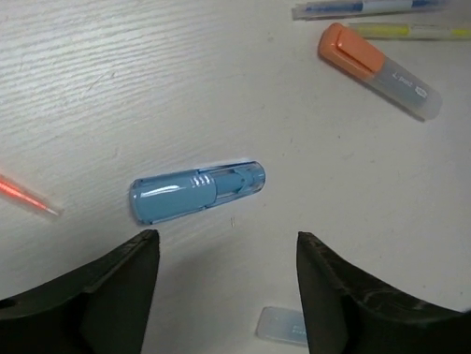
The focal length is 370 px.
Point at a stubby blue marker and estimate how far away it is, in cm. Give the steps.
Pixel: (195, 192)
Edge pixels: (129, 204), (264, 177)
Span in pixels = sqrt((264 - 129)^2 + (204 - 177)^2) = 138 px
True span ≈ 8.6 cm
Depth = focal length * true span / span in pixels = 370 * 8.6 / 138 = 23.1 cm
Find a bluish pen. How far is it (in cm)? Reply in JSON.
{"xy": [368, 7], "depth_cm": 25.9}
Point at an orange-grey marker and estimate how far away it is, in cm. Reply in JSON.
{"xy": [378, 70], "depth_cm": 25.8}
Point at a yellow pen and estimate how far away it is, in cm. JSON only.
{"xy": [414, 32], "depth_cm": 27.9}
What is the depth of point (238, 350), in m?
0.256
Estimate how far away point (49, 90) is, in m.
0.192
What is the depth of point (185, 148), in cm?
22.5
